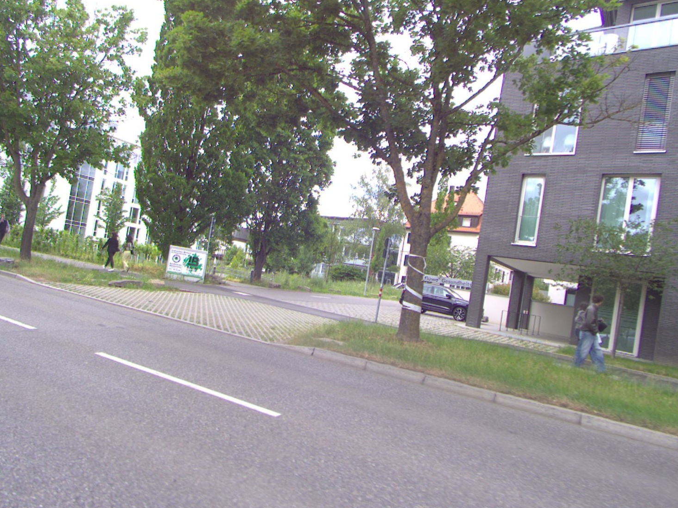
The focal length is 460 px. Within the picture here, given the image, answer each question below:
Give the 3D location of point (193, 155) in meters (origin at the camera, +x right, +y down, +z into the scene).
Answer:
(-7.37, -4.80, 22.96)

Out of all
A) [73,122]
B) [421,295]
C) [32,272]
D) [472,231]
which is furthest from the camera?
[472,231]

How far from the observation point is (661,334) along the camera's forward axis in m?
15.5

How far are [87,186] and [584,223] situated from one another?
237 feet

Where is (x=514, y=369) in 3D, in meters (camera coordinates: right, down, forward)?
(3.04, 1.95, 8.11)

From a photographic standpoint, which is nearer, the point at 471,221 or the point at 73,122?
the point at 73,122

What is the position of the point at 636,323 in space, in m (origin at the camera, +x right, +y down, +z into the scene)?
(10.90, 2.49, 17.39)

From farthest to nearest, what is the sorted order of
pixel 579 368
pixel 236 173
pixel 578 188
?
1. pixel 236 173
2. pixel 578 188
3. pixel 579 368

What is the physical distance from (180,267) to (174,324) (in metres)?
12.0

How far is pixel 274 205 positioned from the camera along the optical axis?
28.9 m

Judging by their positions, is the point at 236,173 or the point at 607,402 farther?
the point at 236,173

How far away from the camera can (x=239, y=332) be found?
929cm

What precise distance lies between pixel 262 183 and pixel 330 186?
5.89 metres

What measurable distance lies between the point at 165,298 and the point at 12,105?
8434mm

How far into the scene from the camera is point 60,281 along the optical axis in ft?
43.8

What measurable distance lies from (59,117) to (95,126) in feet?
4.16

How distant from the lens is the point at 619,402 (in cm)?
659

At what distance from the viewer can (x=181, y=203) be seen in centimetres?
2094

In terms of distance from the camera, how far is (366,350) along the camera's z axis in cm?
813

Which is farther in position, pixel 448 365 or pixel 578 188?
pixel 578 188

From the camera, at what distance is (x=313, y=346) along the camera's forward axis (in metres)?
8.23

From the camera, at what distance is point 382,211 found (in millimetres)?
57344

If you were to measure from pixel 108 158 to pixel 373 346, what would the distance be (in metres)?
14.9
